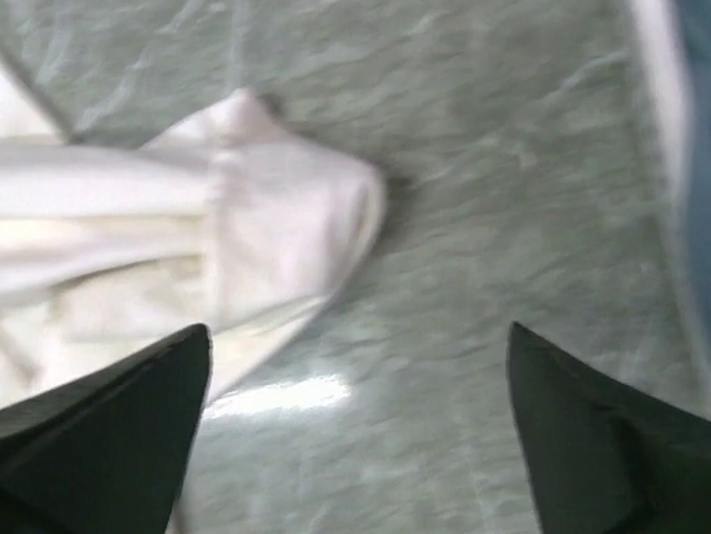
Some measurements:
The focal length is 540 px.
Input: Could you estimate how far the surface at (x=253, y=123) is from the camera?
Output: 26.1cm
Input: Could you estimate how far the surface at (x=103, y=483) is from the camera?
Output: 9.4cm
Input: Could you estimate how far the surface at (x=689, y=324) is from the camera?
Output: 25.9cm
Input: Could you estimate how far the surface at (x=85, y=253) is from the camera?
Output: 25.6cm
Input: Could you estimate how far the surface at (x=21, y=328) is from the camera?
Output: 31.1cm
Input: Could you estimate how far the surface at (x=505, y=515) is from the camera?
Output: 28.1cm
